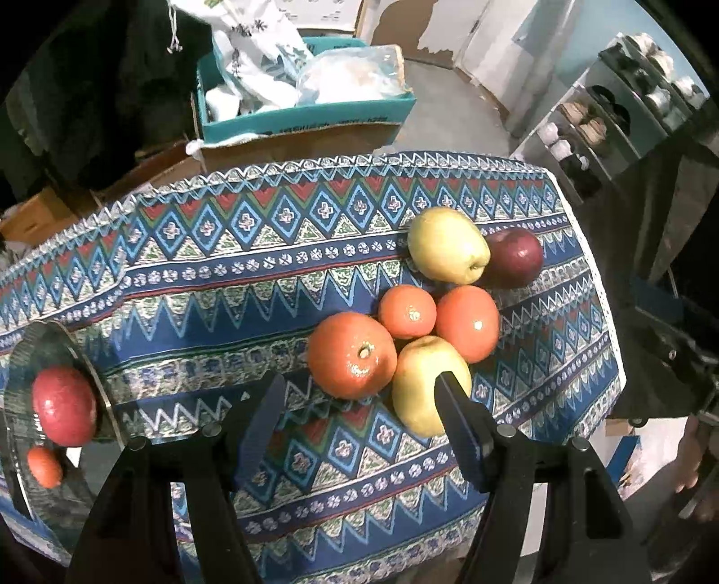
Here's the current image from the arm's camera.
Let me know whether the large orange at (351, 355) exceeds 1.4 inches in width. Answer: Yes
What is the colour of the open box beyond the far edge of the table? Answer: Teal
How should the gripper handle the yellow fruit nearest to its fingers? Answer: It should close gently around the sides of the fruit, using only light force to avoid bruising it.
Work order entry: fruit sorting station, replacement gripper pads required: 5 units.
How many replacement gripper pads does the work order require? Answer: The work order requires 5 units.
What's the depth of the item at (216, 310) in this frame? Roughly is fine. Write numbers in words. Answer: Eight inches
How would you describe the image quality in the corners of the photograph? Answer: The corners of the photograph are darkened, with the upper corners fading to near black.
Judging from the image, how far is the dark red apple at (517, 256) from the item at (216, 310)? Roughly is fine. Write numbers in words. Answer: Eleven inches
